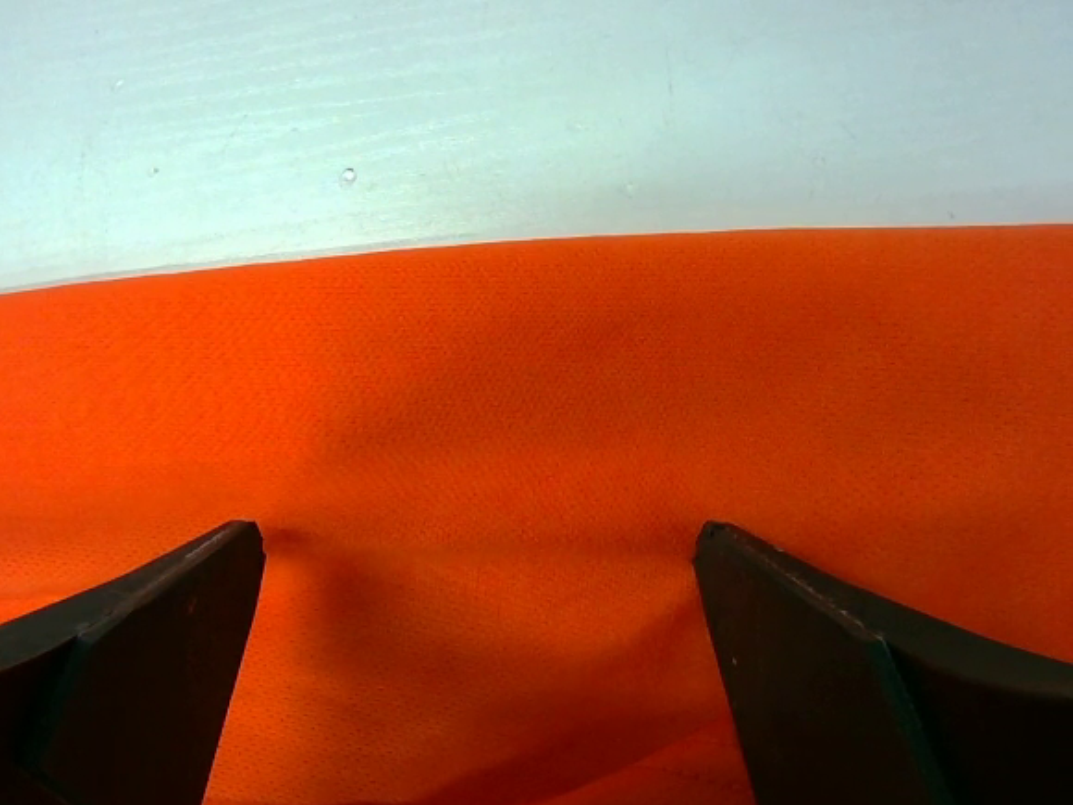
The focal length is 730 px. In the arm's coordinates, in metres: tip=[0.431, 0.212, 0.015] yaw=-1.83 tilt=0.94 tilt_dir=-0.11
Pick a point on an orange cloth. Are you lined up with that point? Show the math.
Orange cloth: at (478, 445)
Where the gripper would land, going straight down: (477, 538)
Gap right in the image ≈ 0.000 m
Gap up in the image ≈ 0.020 m
Image right, in the arm's axes = (cos(yaw), sin(yaw)) = (cos(-1.83), sin(-1.83)) = (-0.256, -0.967)
Image up, in the arm's axes = (-sin(yaw), cos(yaw)) = (0.967, -0.256)
Move = gap right × image right + gap up × image up = 0.000 × (-0.256, -0.967) + 0.020 × (0.967, -0.256) = (0.019, -0.005) m
New position = tip + move = (0.431, 0.212) + (0.019, -0.005) = (0.450, 0.207) m
Distance to move = √(0.019² + (-0.005)²) = 0.01965 m
Lined up (within 0.02 m)? 0.01965 < 0.02, so yes
